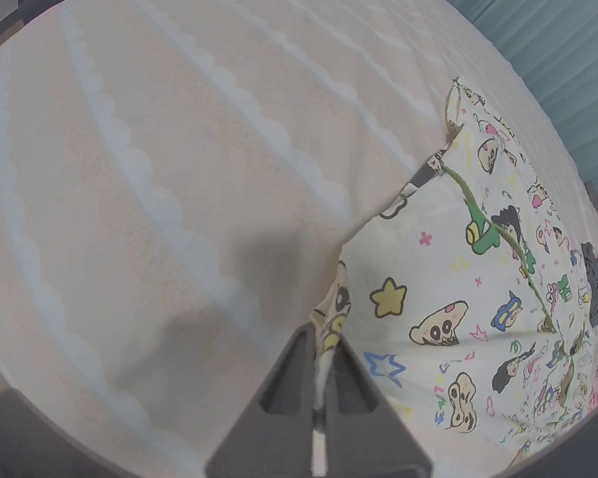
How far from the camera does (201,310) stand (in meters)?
0.098

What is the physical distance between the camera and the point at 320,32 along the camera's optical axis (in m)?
0.168

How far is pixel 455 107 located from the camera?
191 mm

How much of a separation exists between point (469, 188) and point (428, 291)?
0.305ft

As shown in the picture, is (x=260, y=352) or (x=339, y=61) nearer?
(x=260, y=352)

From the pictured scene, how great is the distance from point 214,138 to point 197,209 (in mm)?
44

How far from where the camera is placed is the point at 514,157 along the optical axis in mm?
212

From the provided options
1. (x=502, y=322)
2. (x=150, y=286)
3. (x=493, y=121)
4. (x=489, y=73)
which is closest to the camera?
(x=150, y=286)

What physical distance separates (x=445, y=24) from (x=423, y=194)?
2.003ft

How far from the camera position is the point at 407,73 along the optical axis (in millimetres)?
185

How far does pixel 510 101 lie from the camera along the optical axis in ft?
1.068

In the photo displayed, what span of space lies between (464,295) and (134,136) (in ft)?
0.741

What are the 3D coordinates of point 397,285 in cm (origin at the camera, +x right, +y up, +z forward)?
(5.1, -2.5, 10.9)

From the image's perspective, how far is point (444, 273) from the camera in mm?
119

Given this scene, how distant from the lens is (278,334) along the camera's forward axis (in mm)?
105

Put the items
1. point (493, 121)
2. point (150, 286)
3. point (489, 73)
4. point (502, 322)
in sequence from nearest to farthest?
point (150, 286)
point (502, 322)
point (493, 121)
point (489, 73)

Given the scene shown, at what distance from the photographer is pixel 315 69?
150 millimetres

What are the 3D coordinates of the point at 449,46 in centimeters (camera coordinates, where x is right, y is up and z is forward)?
(28.7, 36.7, 27.3)

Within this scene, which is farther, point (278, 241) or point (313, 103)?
point (313, 103)

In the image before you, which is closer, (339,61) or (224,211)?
(224,211)

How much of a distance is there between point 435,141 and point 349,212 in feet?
0.400

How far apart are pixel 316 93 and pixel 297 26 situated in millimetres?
104

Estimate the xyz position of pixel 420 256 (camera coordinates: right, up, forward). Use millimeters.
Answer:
(68, -11, 115)
